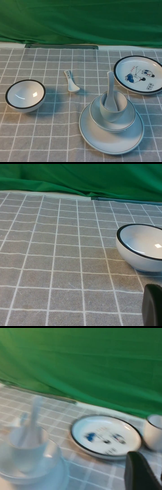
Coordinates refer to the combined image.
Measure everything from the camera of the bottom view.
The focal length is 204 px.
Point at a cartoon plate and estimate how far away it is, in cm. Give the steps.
Position in the image: (106, 437)
Endpoints: (70, 428), (140, 446)
Size in pixels = √((140 − 70)² + (446 − 428)²) = 72 px
Real size ≈ 17.9 cm
Depth = focal length × real size / size in pixels = 204 × 17.9 / 72 = 50.7 cm
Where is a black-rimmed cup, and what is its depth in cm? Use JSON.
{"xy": [159, 431], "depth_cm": 48.3}
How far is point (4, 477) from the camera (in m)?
0.34
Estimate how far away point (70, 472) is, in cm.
42.8
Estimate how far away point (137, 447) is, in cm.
49.3
